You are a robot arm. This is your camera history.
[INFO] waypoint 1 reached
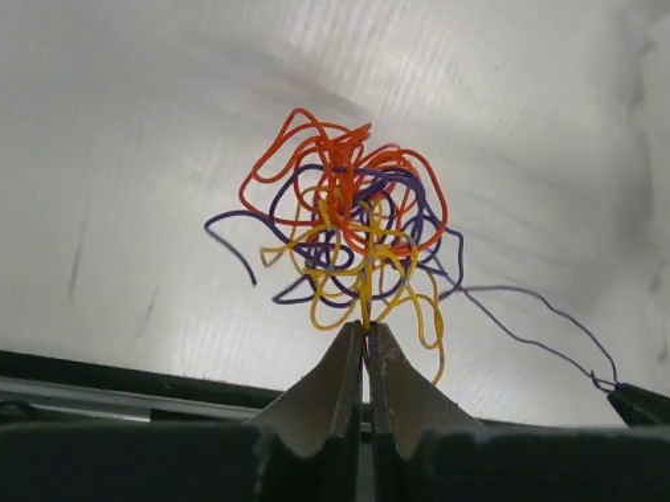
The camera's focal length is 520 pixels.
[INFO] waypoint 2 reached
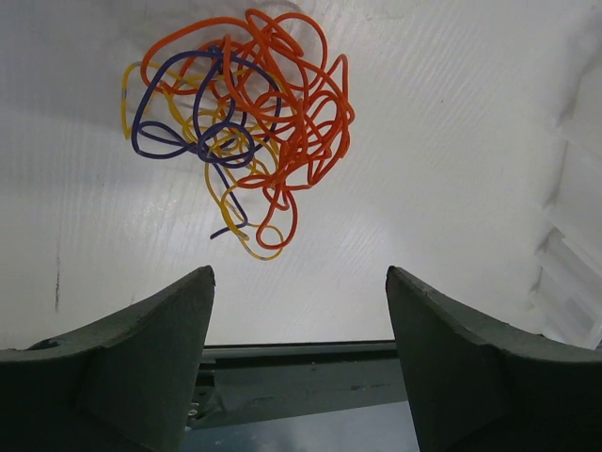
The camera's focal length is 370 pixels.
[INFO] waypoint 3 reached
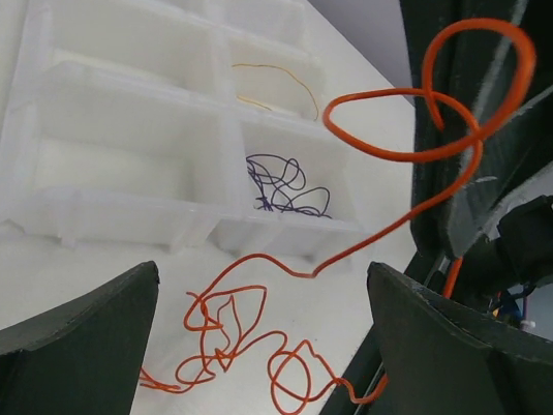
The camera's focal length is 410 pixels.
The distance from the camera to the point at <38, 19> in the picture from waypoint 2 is 12.2 centimetres.
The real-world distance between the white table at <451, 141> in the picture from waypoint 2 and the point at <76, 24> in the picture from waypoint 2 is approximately 18.8 centimetres.
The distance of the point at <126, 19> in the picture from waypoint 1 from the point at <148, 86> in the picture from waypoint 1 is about 2.8 centimetres.
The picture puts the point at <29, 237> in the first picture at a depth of 26.4 centimetres.
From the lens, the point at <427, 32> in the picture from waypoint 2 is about 16.3 centimetres away.
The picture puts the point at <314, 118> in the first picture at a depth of 25.3 centimetres.
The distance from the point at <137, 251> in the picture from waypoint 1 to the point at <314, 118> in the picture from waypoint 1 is 11.6 centimetres.
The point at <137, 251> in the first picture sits 27.9 centimetres from the camera.
